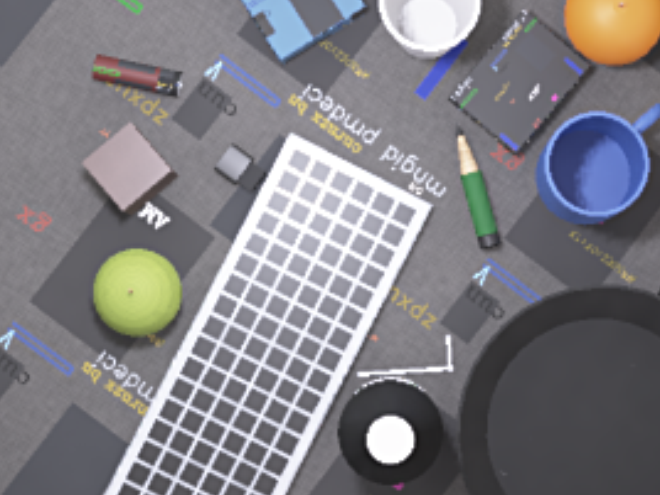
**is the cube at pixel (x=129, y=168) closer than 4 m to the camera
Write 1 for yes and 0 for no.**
1

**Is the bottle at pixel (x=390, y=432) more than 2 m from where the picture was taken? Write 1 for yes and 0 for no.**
0

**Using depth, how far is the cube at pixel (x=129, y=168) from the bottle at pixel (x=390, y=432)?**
0.38 m.

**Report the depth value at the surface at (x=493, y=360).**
1.46 m.

